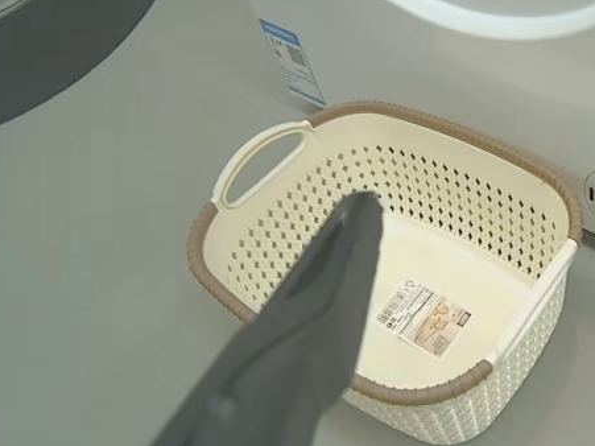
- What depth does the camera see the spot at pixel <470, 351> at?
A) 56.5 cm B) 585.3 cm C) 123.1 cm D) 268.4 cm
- A
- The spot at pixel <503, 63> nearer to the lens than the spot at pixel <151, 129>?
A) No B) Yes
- B
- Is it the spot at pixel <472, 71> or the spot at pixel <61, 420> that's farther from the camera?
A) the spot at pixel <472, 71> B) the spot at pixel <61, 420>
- B
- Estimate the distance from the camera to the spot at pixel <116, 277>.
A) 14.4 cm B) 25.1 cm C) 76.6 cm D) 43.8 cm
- C
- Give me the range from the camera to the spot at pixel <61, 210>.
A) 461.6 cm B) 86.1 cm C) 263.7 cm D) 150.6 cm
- B
